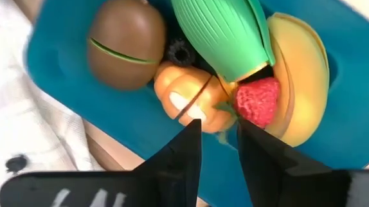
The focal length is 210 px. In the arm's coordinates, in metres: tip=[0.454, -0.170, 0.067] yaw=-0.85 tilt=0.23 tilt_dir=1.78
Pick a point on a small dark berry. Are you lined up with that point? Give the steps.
Small dark berry: at (179, 52)
Where the gripper would land: (229, 104)
Error right in the image ≈ -0.036 m
Error up in the image ≈ 0.035 m
Image right, in the arm's axes = (cos(yaw), sin(yaw)) = (cos(-0.85), sin(-0.85)) = (0.660, -0.751)
Image up, in the arm's axes = (-sin(yaw), cos(yaw)) = (0.751, 0.660)
Move = error right × image right + error up × image up = -0.036 × (0.660, -0.751) + 0.035 × (0.751, 0.660) = (0.003, 0.050) m
Target = tip + move = (0.454, -0.170) + (0.003, 0.050) = (0.457, -0.120) m
Distance to move = √(0.003² + 0.050²) = 0.050 m
Lined up (within 0.02 m)? 0.050 ≥ 0.02, so no
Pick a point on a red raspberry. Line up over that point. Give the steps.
Red raspberry: at (256, 101)
Where the gripper would land: (229, 104)
Error right in the image ≈ 0.018 m
Error up in the image ≈ 0.005 m
Image right, in the arm's axes = (cos(yaw), sin(yaw)) = (cos(-0.85), sin(-0.85)) = (0.660, -0.751)
Image up, in the arm's axes = (-sin(yaw), cos(yaw)) = (0.751, 0.660)
Move = error right × image right + error up × image up = 0.018 × (0.660, -0.751) + 0.005 × (0.751, 0.660) = (0.016, -0.010) m
Target = tip + move = (0.454, -0.170) + (0.016, -0.010) = (0.470, -0.180) m
Distance to move = √(0.016² + (-0.010)²) = 0.019 m
Lined up before the move (within 0.02 m)? 0.019 < 0.02, so yes
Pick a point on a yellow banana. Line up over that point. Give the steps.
Yellow banana: at (306, 77)
Where the gripper would land: (229, 104)
Error right in the image ≈ 0.048 m
Error up in the image ≈ 0.021 m
Image right, in the arm's axes = (cos(yaw), sin(yaw)) = (cos(-0.85), sin(-0.85)) = (0.660, -0.751)
Image up, in the arm's axes = (-sin(yaw), cos(yaw)) = (0.751, 0.660)
Move = error right × image right + error up × image up = 0.048 × (0.660, -0.751) + 0.021 × (0.751, 0.660) = (0.047, -0.022) m
Target = tip + move = (0.454, -0.170) + (0.047, -0.022) = (0.501, -0.192) m
Distance to move = √(0.047² + (-0.022)²) = 0.052 m
Lined up before the move (within 0.02 m)? 0.052 ≥ 0.02, so no
